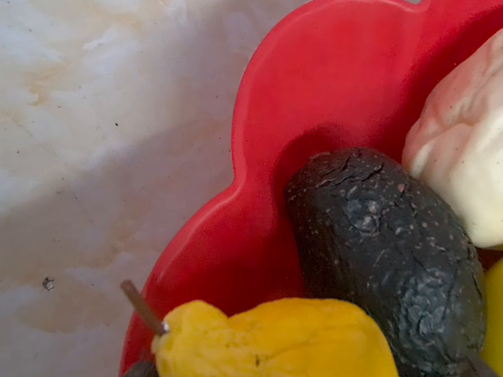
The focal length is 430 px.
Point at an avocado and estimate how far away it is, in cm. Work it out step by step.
Position in the image: (384, 246)
Opposite edges: (299, 170), (479, 349)
Size in pixels = sqrt((479 - 299)**2 + (349 - 170)**2) = 254 px
Real size ~ 7.5 cm
Distance from the camera = focal length * real size / size in pixels = 430 * 7.5 / 254 = 12.7 cm
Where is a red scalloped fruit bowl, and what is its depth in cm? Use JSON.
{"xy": [346, 68], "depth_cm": 15.1}
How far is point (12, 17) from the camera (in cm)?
15.1
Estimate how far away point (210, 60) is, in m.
0.173
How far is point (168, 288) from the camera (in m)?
0.106
